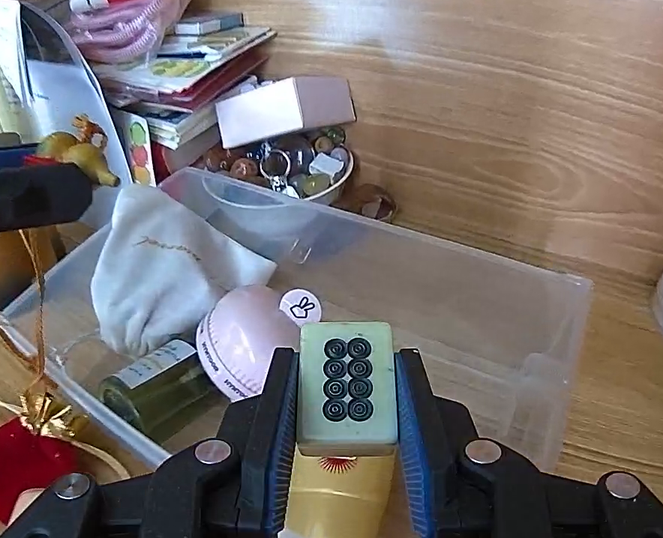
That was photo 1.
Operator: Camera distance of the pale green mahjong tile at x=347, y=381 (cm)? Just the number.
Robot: 11.5
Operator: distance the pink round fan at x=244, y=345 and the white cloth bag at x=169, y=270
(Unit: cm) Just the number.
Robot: 6.9
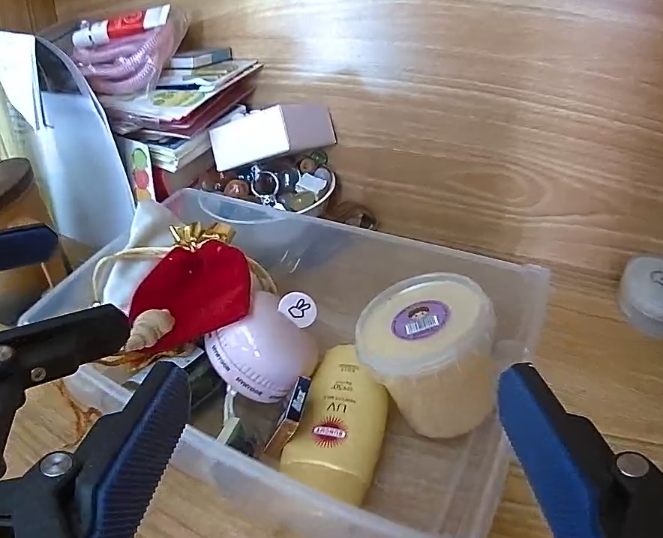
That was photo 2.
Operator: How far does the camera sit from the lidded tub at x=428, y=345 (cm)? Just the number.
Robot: 20.2
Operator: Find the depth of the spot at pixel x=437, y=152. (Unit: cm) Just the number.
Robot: 34.8
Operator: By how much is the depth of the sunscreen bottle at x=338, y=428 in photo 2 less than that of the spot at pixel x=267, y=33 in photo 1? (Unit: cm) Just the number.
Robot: 9.9
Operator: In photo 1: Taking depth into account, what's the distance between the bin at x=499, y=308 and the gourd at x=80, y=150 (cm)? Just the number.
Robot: 20.7
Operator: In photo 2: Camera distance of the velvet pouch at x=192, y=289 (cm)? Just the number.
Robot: 25.5
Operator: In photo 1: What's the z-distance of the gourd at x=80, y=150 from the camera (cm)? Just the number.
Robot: 13.9
